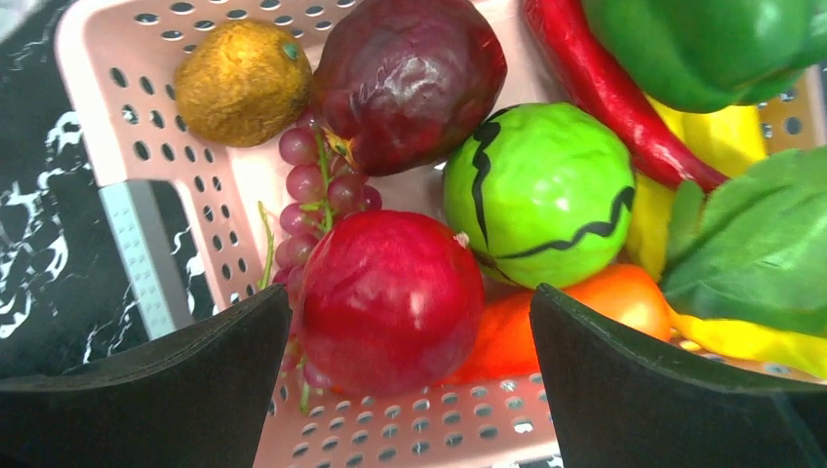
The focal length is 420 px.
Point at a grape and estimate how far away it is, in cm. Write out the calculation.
Pixel: (312, 185)
Edges: (302, 164), (306, 202)
Size in the image = √((306 − 302)² + (202 − 164)²) = 38 px
Physical size ≈ 1.8 cm
Distance from the camera = focal length × physical size ÷ size in the image = 420 × 1.8 ÷ 38 = 19.9 cm
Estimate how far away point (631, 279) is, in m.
0.181
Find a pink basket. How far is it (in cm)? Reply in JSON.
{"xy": [127, 107], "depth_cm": 17.2}
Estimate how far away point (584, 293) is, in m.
0.182
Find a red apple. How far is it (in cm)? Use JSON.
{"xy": [390, 302], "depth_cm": 13.5}
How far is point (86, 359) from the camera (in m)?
0.257
